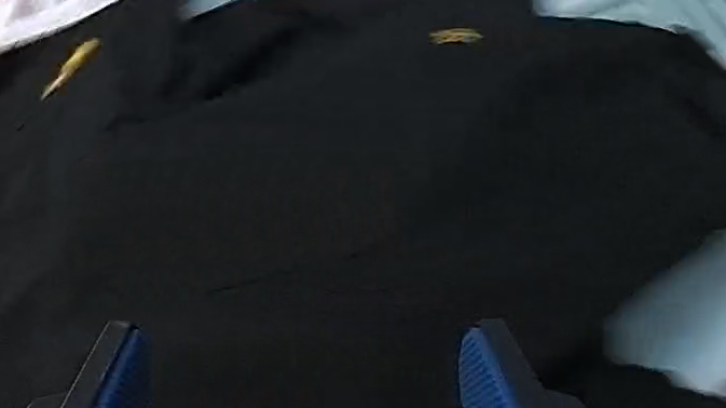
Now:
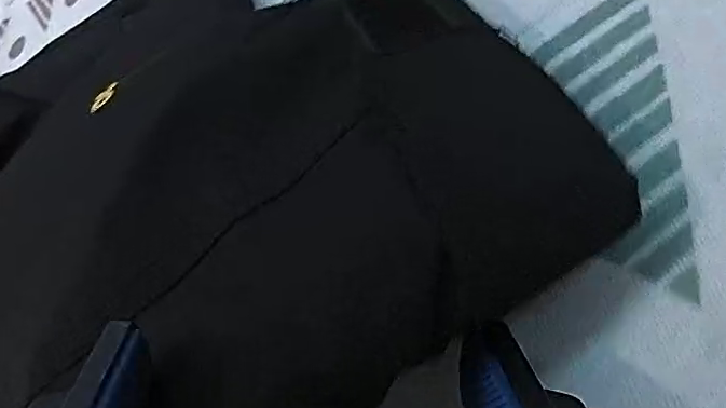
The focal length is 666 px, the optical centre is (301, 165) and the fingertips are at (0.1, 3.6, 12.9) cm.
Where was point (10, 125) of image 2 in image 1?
[276, 34]
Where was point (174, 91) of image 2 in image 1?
[528, 58]
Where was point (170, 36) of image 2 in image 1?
[501, 10]
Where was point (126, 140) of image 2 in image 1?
[473, 83]
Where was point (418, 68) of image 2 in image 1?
[710, 89]
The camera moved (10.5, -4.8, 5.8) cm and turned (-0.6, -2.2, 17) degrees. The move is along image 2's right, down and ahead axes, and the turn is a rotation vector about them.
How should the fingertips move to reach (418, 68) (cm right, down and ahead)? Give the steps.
Match in image 1: (710, 89)
Lens distortion: too large to triangulate
Depth ≈ 13.6 cm
Right of the camera = (x - centre x) × depth / focal length = (418 - 301) × 13.6 / 666 = 2.4 cm
Down from the camera = (y - centre y) × depth / focal length = (68 - 165) × 13.6 / 666 = -2.0 cm
From the fingertips = (right, down, depth) - fingertips = (2.4, -2.0, 13.6) - (0.1, 3.6, 12.9) = (2.3, -5.6, 0.7) cm
Between the fingers? no
